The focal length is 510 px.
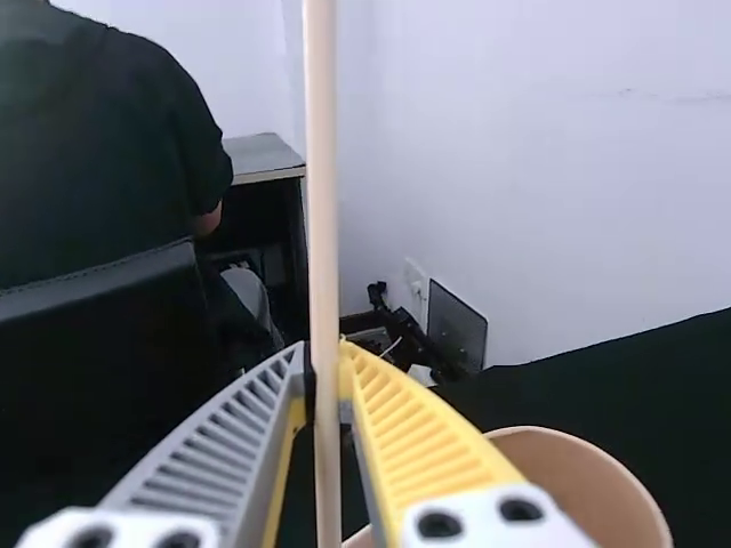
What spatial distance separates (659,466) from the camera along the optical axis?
0.436 meters

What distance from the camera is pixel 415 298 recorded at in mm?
1481

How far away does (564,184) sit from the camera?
859 mm

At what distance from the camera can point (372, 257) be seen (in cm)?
165.9

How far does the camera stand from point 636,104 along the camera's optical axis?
70.2cm

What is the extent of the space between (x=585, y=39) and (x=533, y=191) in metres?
0.262

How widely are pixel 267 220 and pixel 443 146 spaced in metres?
0.700

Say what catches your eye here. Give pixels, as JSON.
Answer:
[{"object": "single wooden chopstick", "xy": [320, 171]}]

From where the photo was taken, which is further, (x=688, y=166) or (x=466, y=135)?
(x=466, y=135)

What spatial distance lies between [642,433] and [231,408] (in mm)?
482

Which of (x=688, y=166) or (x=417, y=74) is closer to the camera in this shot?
(x=688, y=166)

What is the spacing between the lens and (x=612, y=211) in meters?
0.784

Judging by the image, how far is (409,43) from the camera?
116.3cm

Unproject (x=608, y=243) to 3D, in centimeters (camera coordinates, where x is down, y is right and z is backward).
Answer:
(-4.5, 38.1, -80.7)

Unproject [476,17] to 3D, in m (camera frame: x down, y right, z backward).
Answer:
(-0.466, 0.207, -0.948)

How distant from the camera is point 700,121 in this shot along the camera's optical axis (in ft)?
2.031

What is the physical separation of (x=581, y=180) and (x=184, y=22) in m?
1.327

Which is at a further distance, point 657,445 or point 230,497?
point 657,445
